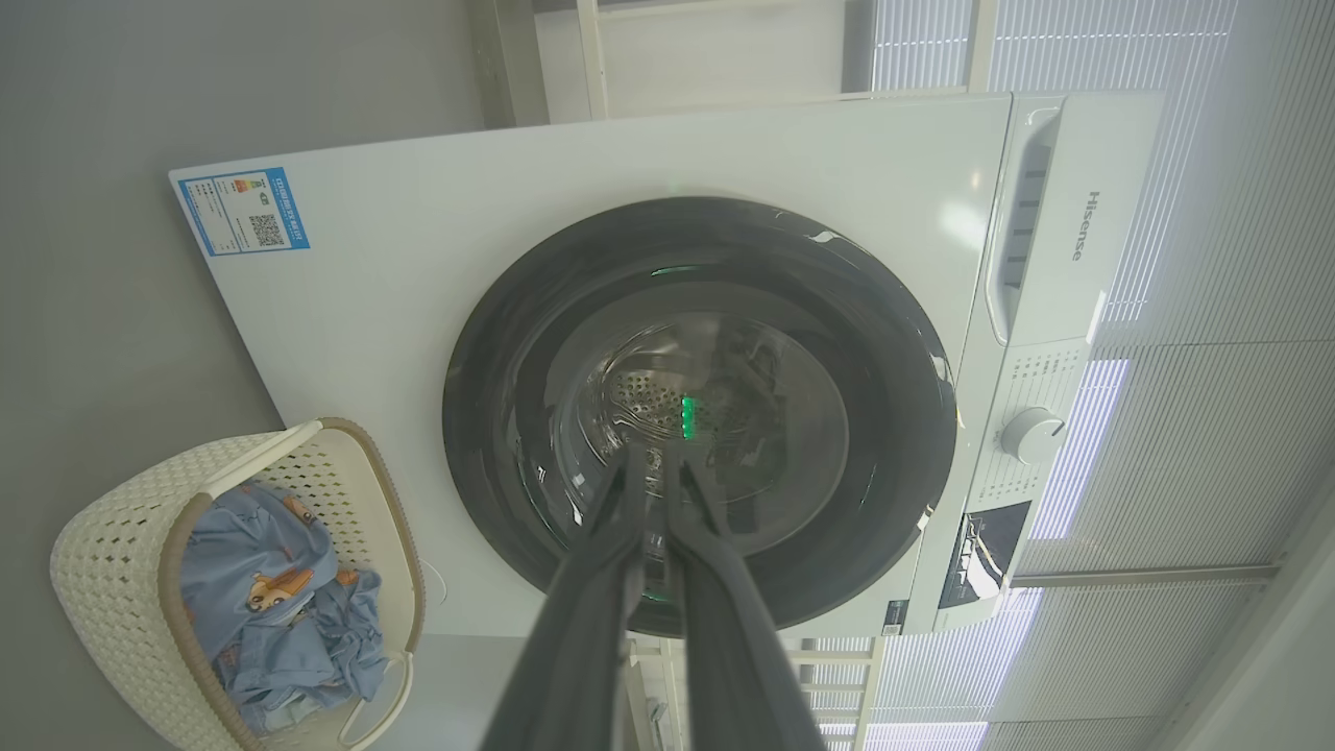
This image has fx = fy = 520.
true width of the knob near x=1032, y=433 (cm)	5
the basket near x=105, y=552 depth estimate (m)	0.32
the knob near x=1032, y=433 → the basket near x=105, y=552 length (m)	0.71
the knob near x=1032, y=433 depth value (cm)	45
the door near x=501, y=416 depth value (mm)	466
